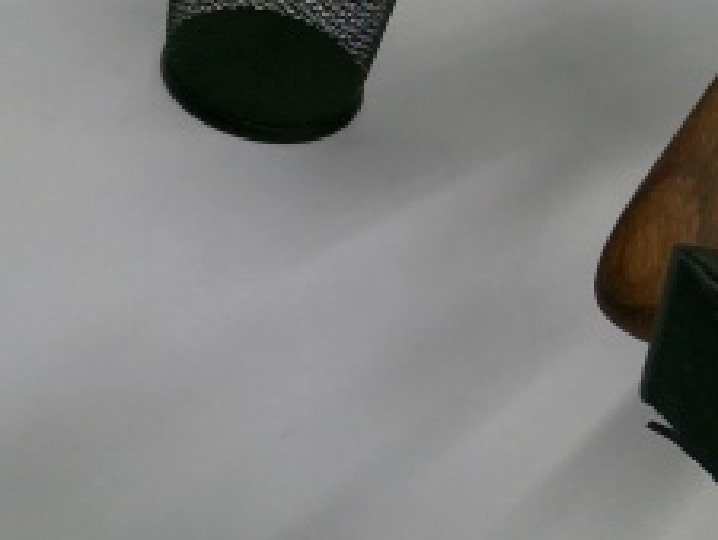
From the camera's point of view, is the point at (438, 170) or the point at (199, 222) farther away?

point at (438, 170)

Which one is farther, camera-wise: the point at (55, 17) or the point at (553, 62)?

point at (553, 62)

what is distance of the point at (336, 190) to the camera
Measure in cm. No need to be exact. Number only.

25

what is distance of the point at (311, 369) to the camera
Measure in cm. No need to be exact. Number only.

20

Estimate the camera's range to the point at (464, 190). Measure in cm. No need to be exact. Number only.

27

